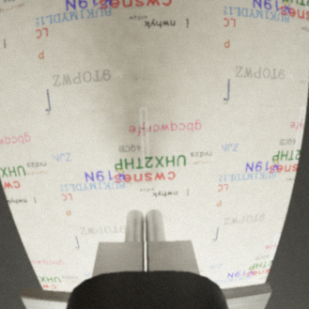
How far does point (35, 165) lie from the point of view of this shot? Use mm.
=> 159 millimetres.
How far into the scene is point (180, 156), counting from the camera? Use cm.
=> 16.3 centimetres.
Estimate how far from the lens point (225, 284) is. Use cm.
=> 21.3 centimetres.
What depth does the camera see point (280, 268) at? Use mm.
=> 212 millimetres.
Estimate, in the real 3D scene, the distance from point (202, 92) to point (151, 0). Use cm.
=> 6.0 centimetres.
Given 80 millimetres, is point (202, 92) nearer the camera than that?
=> No.
